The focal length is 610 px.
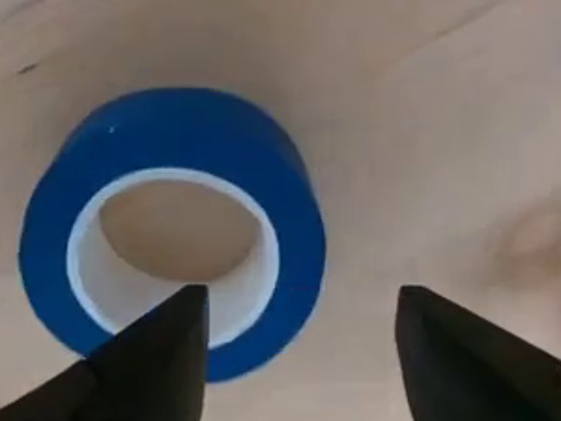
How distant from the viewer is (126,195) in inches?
5.46

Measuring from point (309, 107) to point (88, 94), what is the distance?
0.05 meters

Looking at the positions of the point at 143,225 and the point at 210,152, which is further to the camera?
the point at 143,225

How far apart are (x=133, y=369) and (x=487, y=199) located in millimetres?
105

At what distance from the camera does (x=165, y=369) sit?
7.2 cm

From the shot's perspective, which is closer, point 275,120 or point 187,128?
point 187,128

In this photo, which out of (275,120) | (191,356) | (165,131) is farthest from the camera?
(275,120)

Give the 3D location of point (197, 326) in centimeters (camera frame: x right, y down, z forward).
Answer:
(-1.2, 1.7, 8.9)

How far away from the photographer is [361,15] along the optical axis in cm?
12.6

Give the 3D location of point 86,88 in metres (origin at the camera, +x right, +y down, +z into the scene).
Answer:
(-0.042, -0.026, 0.127)

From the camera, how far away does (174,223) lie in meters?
0.14

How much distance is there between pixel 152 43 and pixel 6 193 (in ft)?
0.16

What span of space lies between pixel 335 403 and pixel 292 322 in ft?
0.17

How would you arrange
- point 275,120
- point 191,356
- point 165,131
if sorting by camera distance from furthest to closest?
point 275,120
point 165,131
point 191,356

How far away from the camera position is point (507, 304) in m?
0.16

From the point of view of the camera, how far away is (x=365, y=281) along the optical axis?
0.16 m

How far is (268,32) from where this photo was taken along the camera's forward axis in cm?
12.6

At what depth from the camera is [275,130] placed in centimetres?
12.9

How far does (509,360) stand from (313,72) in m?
0.07

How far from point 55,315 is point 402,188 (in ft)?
0.28

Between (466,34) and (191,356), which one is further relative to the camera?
(466,34)

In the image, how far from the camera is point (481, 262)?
0.515ft

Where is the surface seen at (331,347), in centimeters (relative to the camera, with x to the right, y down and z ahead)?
(1.4, 3.7, 16.5)
